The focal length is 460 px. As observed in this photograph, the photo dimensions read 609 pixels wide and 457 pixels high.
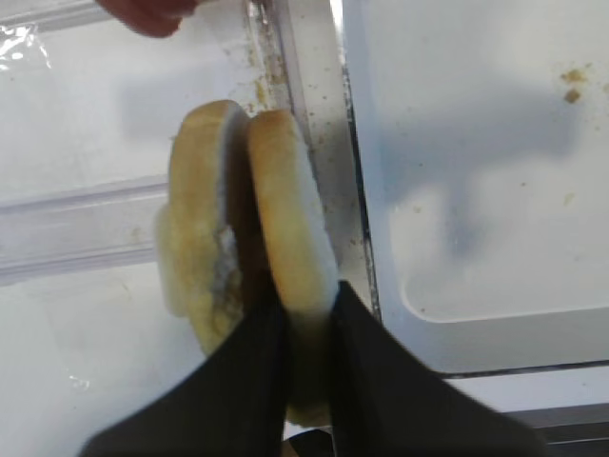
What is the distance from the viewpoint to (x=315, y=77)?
18.3 centimetres

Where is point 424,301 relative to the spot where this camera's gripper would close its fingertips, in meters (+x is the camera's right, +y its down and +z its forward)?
(0.051, 0.013, 0.082)

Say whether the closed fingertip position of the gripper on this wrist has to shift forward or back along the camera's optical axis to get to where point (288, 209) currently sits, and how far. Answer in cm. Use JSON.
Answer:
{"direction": "back", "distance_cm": 1.8}

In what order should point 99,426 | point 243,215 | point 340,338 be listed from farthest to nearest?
point 99,426 → point 243,215 → point 340,338

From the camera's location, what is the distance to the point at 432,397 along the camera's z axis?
0.218 feet

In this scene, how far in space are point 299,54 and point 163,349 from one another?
14.9 centimetres

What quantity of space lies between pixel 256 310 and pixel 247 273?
14 mm

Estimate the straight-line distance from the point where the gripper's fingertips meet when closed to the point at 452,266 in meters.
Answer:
0.098

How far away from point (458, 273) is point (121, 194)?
14.9 cm

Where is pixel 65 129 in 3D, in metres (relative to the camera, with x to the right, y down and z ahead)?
(-0.101, -0.032, 0.198)

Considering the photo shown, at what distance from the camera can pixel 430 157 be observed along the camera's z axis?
18.6 cm

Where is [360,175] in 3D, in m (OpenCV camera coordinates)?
(0.022, -0.012, 0.184)

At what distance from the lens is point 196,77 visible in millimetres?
187

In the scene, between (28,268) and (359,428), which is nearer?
(359,428)

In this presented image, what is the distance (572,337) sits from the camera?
190 mm

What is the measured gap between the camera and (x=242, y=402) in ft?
0.215

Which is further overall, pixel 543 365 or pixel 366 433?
pixel 543 365

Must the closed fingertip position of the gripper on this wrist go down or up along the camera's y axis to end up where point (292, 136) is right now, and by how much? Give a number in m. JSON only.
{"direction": "up", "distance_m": 0.045}

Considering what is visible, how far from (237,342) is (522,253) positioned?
14.8cm

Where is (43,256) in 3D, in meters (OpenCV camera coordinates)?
(-0.120, 0.023, 0.215)

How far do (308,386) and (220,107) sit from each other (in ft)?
0.236

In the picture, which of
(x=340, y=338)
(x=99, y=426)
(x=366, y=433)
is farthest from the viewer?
(x=99, y=426)

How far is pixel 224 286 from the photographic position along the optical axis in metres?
0.109

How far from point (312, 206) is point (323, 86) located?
0.092 metres

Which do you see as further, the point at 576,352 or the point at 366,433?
the point at 576,352

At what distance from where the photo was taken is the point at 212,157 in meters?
0.112

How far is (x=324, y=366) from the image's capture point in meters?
0.104
